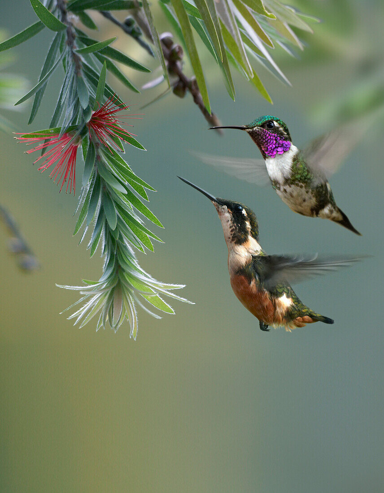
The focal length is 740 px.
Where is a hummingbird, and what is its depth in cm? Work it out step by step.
Position in the image: (267, 270)
Edge pixels: (180, 176), (325, 323)
Apparent size = √((325 - 180)² + (323 - 176)²) = 206 px
Real size ≈ 7.1 cm
Depth = focal length × real size / apparent size = 740 × 7.1 / 206 = 25.5 cm
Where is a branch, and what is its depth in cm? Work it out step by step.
Position in the image: (171, 62)
Edge pixels: (102, 11), (221, 132)
Apparent size = √((221 - 102)² + (132 - 11)²) = 170 px
Real size ≈ 6.5 cm
Depth = focal length × real size / apparent size = 740 × 6.5 / 170 = 28.3 cm
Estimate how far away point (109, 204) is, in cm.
25.3
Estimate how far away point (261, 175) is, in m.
0.286
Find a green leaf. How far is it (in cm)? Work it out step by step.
Position in the image: (44, 73)
Edge pixels: (29, 124), (58, 32)
Apparent size = √((58 - 29)² + (124 - 32)²) = 96 px
Real size ≈ 3.4 cm
Depth = focal length × real size / apparent size = 740 × 3.4 / 96 = 26.2 cm
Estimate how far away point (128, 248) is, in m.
0.262
